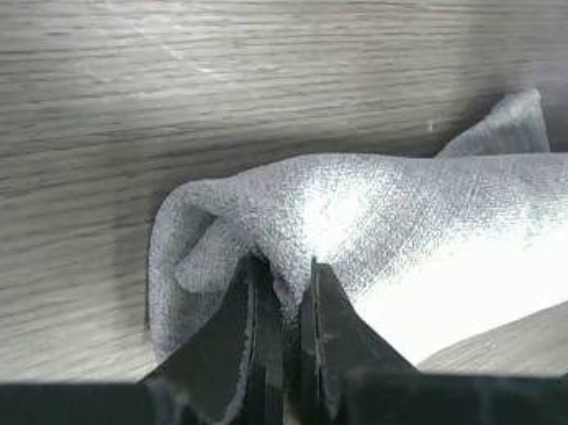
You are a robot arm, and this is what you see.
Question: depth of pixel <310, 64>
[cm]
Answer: It's roughly 15.4 centimeters from the lens.

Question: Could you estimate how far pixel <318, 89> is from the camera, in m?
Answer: Depth: 0.159 meters.

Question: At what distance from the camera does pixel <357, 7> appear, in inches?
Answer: 6.1 inches.

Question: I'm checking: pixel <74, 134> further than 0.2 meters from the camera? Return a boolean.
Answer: False

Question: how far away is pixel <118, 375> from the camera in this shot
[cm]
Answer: 16.4 centimeters.

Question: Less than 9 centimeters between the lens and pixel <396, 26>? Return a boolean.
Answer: False

